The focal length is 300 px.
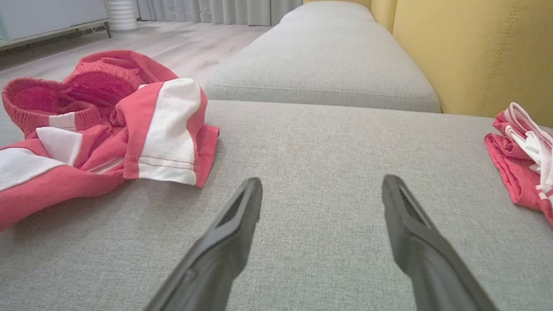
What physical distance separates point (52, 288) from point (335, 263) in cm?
18.2

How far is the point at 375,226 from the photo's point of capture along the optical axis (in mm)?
225

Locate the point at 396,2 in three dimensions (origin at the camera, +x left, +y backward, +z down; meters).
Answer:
(-0.623, -1.495, -0.804)

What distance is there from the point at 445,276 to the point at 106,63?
36.7 cm

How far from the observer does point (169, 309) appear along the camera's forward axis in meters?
0.064

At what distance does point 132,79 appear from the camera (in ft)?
1.143

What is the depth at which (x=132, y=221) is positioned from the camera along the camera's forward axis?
245mm

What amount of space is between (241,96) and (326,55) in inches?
10.25

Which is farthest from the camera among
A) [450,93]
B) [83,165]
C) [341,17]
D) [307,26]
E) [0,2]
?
[0,2]

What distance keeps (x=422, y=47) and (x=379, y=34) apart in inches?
10.07

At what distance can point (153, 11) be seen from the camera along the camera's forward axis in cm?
396.7

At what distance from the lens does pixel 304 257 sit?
20.6 centimetres

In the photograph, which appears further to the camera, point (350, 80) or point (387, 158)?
point (350, 80)

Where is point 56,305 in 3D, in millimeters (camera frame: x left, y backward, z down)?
(133, -194, 92)

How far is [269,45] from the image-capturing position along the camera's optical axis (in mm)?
912

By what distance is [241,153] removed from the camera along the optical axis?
0.316m

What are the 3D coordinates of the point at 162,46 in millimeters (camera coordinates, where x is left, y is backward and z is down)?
(937, -2641, -905)

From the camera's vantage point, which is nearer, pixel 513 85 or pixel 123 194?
pixel 123 194

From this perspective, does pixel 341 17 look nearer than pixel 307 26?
No

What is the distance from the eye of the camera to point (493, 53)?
502 mm

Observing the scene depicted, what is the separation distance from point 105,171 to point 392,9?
1668 millimetres

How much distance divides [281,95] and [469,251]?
1.723ft

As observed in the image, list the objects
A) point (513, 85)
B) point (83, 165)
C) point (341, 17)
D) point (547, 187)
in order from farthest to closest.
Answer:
point (341, 17)
point (513, 85)
point (83, 165)
point (547, 187)
